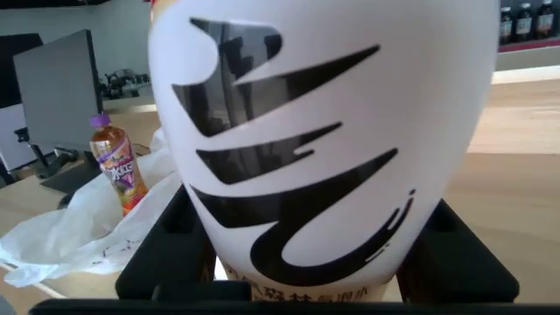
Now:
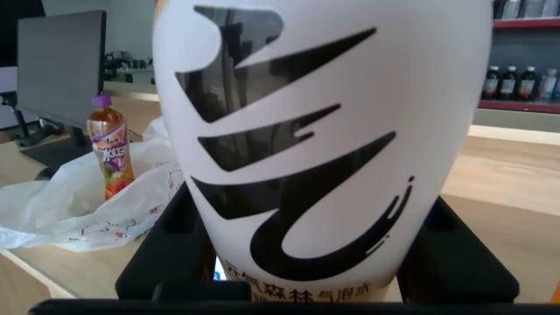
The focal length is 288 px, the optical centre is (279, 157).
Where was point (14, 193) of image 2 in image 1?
[33, 227]
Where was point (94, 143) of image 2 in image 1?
[101, 164]
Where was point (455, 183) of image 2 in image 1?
[479, 139]
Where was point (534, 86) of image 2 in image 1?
[553, 20]
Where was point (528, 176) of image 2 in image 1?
out of view
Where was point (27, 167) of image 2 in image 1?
[48, 198]
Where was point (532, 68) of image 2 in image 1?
[548, 1]
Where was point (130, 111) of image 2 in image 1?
[133, 125]
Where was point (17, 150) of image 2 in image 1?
[38, 183]
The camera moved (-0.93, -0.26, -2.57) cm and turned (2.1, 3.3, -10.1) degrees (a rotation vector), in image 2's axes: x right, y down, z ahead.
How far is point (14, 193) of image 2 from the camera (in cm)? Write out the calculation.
In image 1: (33, 227)
Lens distortion: small
With the camera's turn undone = (33, 227) rotated by (-2.1, -3.3, 10.1) degrees = (-9, 194)
Shift in x = -9 - 14 = -23 px
Pixels from centre = -9 - 279 = -288 px
Depth = (focal length * move right - pixels from centre * move ahead) / shift = (288 * (-0.93) - (-288) * (-2.57)) / (-23) = (-267.84 - 740.16) / (-23) = -1008 / (-23) = 43.8 cm
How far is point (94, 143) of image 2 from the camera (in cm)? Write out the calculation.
In image 1: (101, 164)
Lens distortion: small
With the camera's turn undone = (101, 164) rotated by (-2.1, -3.3, 10.1) degrees = (78, 141)
Shift in x = 78 - 94 = -16 px
Pixels from centre = 78 - 279 = -201 px
Depth = (focal length * move right - pixels from centre * move ahead) / shift = (288 * (-0.93) - (-201) * (-2.57)) / (-16) = (-267.84 - 516.57) / (-16) = -784.41 / (-16) = 49.0 cm
